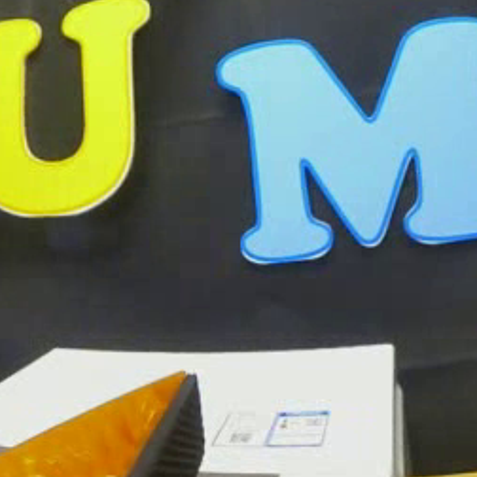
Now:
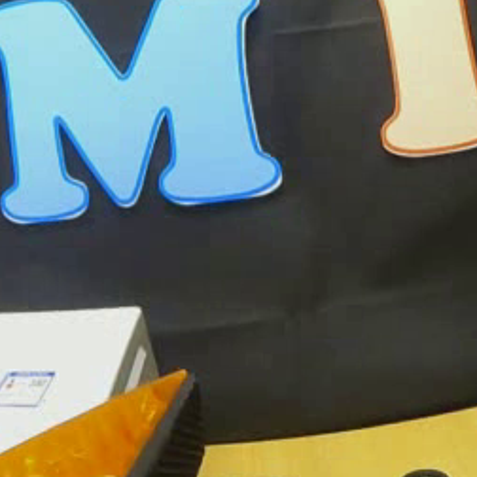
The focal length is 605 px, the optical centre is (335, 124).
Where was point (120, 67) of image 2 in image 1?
[366, 109]
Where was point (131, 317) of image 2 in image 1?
[386, 354]
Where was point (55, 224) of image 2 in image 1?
[298, 264]
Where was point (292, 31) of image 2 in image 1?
out of view
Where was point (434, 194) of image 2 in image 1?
out of view
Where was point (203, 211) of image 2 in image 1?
[447, 249]
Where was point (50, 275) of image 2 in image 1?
[292, 313]
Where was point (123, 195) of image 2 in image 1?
[368, 235]
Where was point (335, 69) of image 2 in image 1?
out of view
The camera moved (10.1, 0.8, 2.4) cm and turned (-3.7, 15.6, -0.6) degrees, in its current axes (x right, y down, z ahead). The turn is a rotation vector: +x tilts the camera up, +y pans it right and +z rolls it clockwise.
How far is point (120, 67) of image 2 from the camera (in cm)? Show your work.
In image 1: (366, 109)
Lens distortion: too large to triangulate
Depth ≈ 69.1 cm
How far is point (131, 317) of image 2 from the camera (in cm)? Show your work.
In image 1: (386, 354)
Lens distortion: too large to triangulate
Depth ≈ 57.2 cm
